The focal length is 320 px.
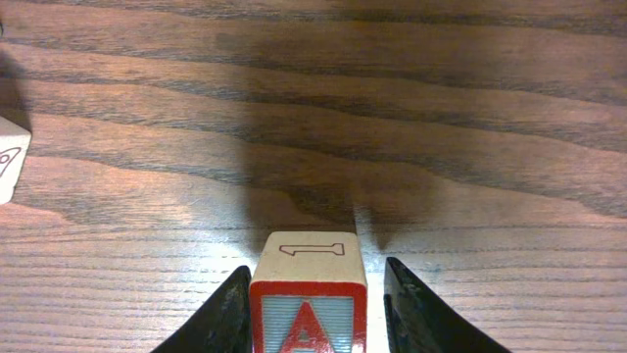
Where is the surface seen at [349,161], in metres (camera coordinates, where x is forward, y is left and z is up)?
(0.100, -0.012, 0.004)

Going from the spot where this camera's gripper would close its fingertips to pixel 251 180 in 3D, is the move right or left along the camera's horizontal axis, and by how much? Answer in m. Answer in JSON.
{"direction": "left", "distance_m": 0.019}

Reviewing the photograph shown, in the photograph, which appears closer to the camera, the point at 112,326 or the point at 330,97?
the point at 330,97

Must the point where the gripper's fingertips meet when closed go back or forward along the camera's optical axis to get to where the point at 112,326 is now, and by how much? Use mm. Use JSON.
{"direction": "forward", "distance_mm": 24}

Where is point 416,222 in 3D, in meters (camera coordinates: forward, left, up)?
(0.103, -0.035, -0.015)

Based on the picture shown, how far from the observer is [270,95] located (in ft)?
0.32

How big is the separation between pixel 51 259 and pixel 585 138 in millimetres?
182

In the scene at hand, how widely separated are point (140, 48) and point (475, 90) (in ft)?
0.33

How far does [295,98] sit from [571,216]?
0.312ft

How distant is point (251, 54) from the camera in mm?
94

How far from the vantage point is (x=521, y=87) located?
0.303 ft

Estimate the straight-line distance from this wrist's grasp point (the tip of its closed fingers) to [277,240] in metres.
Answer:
0.02

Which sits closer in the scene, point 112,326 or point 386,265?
point 386,265

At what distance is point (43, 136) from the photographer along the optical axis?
0.10m

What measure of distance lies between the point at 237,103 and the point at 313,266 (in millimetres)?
53

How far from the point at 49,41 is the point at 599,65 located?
16.3 cm

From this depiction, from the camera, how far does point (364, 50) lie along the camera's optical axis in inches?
3.64

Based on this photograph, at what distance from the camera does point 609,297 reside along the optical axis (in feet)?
0.35

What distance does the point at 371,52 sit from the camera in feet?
0.30

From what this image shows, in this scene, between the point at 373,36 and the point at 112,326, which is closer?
the point at 373,36

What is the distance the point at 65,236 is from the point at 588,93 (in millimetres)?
175

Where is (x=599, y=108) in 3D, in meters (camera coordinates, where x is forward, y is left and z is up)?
(0.093, -0.085, 0.020)

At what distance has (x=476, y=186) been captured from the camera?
0.327ft

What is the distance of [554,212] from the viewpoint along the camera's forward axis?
0.329 feet

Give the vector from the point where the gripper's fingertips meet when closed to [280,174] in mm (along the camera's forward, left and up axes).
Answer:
(7, 9, 35)
